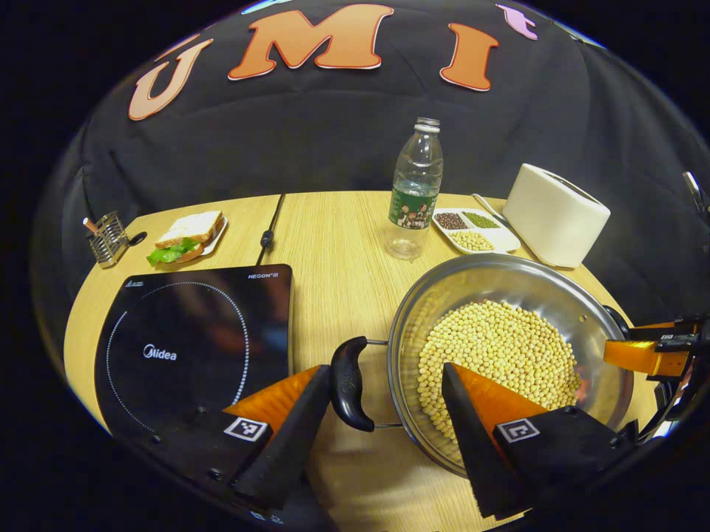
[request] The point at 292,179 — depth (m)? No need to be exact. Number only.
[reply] 0.52
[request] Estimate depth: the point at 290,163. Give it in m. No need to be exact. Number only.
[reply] 0.50
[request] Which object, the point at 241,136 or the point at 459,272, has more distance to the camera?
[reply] point at 241,136
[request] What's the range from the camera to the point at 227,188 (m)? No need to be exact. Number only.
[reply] 0.52
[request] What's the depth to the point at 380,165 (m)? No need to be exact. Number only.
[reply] 0.52
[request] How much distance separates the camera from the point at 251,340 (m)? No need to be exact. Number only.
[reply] 0.16
